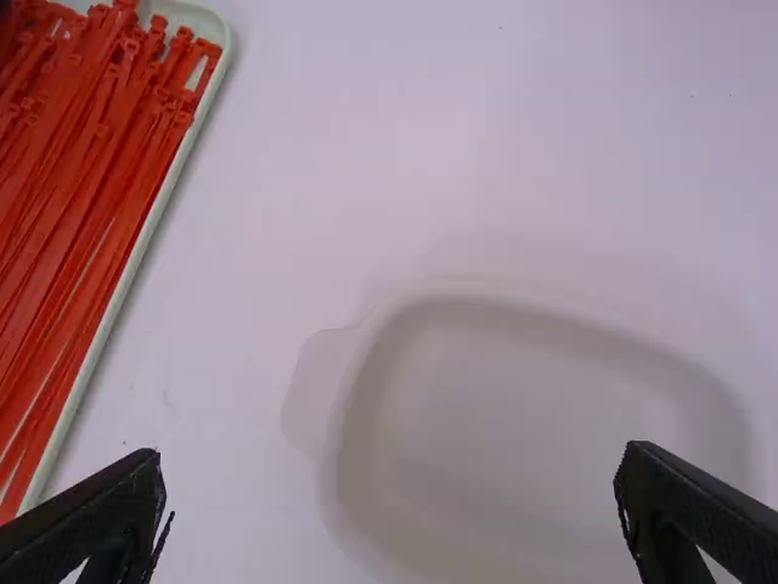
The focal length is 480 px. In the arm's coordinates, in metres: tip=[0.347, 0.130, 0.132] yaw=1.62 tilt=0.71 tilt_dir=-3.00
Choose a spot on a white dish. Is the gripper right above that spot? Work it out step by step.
White dish: at (207, 23)
Where the gripper would land: (421, 440)
Error right in the image ≈ -0.141 m
Error up in the image ≈ 0.276 m
Image right, in the arm's axes = (cos(yaw), sin(yaw)) = (cos(1.62), sin(1.62)) = (-0.049, 0.999)
Image up, in the arm's axes = (-sin(yaw), cos(yaw)) = (-0.999, -0.049)
Move = error right × image right + error up × image up = -0.141 × (-0.049, 0.999) + 0.276 × (-0.999, -0.049) = (-0.269, -0.154) m
Target = tip + move = (0.347, 0.130) + (-0.269, -0.154) = (0.078, -0.024) m
Length of the move = √((-0.269)² + (-0.154)²) = 0.310 m
Lined up (within 0.02 m)? 0.310 ≥ 0.02, so no
